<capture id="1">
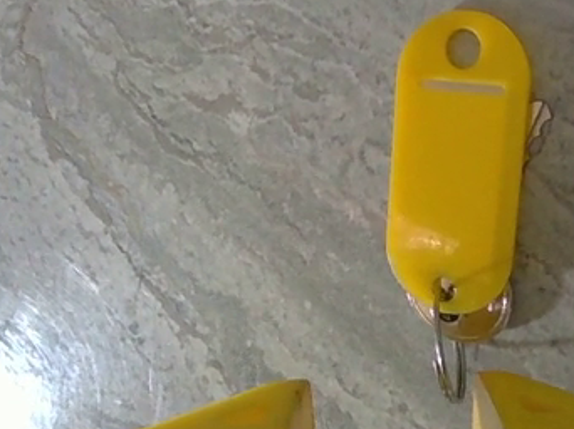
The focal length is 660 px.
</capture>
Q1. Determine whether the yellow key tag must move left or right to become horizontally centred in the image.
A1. left

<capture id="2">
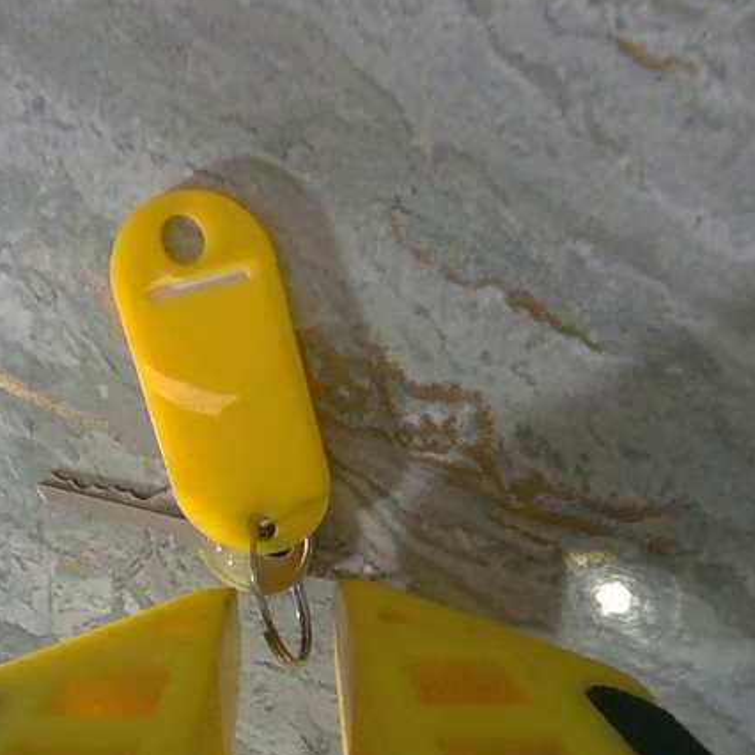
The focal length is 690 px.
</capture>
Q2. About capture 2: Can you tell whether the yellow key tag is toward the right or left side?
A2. left

